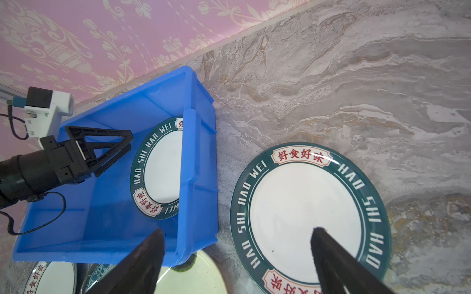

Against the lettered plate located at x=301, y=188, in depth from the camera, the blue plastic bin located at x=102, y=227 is farther.
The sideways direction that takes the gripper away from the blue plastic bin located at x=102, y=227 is right.
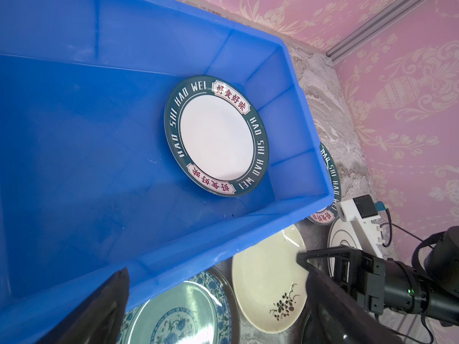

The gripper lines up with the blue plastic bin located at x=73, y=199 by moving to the left.
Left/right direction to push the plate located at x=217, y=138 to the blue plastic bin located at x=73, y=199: left.
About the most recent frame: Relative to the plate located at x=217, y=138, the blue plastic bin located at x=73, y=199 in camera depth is closer.
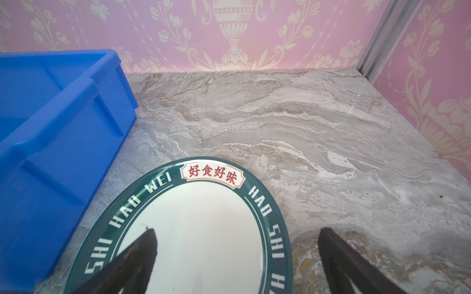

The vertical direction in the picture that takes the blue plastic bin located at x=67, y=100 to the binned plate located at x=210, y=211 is down.
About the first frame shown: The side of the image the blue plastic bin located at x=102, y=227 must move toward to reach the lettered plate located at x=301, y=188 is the right.
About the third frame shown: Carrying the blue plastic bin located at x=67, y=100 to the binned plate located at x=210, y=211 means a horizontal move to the right in the frame.
